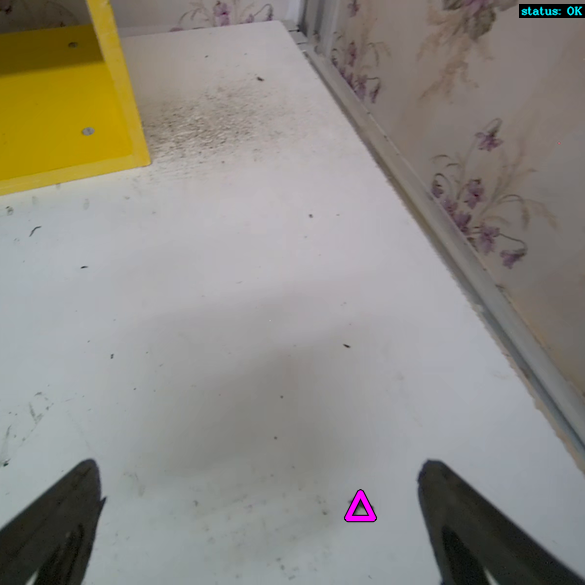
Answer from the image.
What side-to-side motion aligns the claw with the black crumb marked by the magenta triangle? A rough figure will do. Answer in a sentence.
The side-to-side move that centers the gripper on the black crumb marked by the magenta triangle is 5 cm right.
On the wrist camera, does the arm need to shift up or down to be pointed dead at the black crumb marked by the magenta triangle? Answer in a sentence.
As shown by the wrist cam, the gripper reaches the black crumb marked by the magenta triangle in aim by moving down.
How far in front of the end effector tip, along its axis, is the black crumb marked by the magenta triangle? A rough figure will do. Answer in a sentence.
For the fingertips to be even with the black crumb marked by the magenta triangle, the arm must advance 4 cm.
